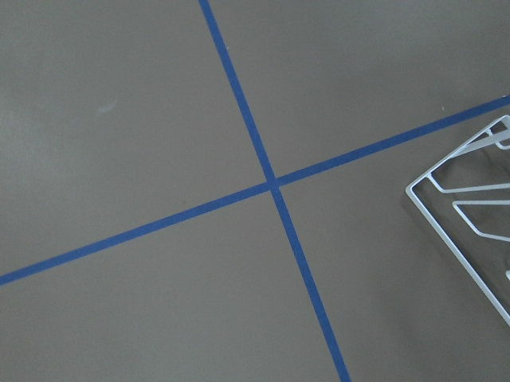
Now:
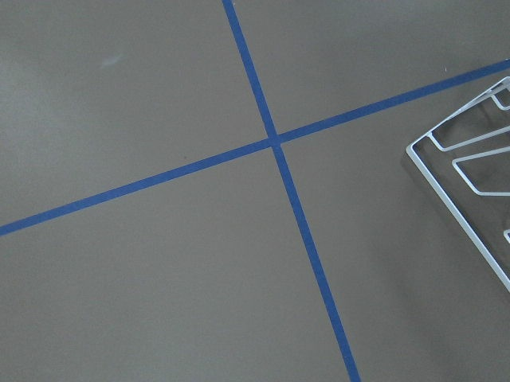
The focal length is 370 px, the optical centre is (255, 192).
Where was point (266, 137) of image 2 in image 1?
[265, 180]
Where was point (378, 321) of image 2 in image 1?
[381, 363]
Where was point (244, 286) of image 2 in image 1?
[247, 331]
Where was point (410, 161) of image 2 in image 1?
[410, 202]
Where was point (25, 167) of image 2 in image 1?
[23, 217]
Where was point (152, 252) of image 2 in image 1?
[154, 300]
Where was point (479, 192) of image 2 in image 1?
[480, 232]
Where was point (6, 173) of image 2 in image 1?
[4, 223]
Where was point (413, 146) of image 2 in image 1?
[412, 188]
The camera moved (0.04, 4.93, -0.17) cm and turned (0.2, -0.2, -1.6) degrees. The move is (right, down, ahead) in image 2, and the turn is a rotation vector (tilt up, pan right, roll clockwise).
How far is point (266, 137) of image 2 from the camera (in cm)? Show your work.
Same point in image 1: (265, 180)
Lens distortion: small
With the camera's turn undone = (265, 180) rotated by (-0.2, 0.2, 1.6) degrees = (267, 182)
Parallax in y = 182 − 137 = 45 px
Pixels from centre = 182 − 192 = -10 px
Depth = (focal length × move down − pixels from centre × move ahead) ÷ parallax = (370 × 4.93 − (-10) × (-0.17)) ÷ 45 = (1824.1 − 1.7) ÷ 45 = 1822.4 ÷ 45 = 40.5 cm
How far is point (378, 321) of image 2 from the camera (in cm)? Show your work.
Same point in image 1: (381, 363)
Lens distortion: small
With the camera's turn undone = (381, 363) rotated by (-0.2, 0.2, 1.6) degrees = (378, 368)
Parallax in y = 368 − 321 = 47 px
Pixels from centre = 368 − 192 = 176 px
Depth = (focal length × move down − pixels from centre × move ahead) ÷ parallax = (370 × 4.93 − 176 × (-0.17)) ÷ 47 = (1824.1 − (-29.92)) ÷ 47 = 1854.02 ÷ 47 = 39.4 cm
